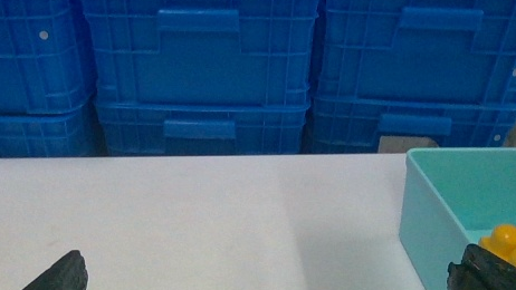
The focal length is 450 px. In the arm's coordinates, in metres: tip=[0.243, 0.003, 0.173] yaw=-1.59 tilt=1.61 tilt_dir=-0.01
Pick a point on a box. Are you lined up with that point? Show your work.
Box: pixel (424, 222)
Where the gripper would land if it went straight down: below the picture
Error right in the picture ~ 0.164 m
Error up in the picture ~ 0.253 m
Picture right, in the arm's axes = (cos(yaw), sin(yaw)) = (cos(-1.59), sin(-1.59)) = (-0.019, -1.000)
Picture up, in the arm's axes = (-sin(yaw), cos(yaw)) = (1.000, -0.019)
Move = error right * picture right + error up * picture up = 0.164 * (-0.019, -1.000) + 0.253 * (1.000, -0.019) = (0.250, -0.169) m
Goal = tip + move = (0.243, 0.003) + (0.250, -0.169) = (0.493, -0.166) m
Distance to move = sqrt(0.250**2 + (-0.169)**2) = 0.302 m
Lined up (within 0.02 m)? 0.302 >= 0.02, so no
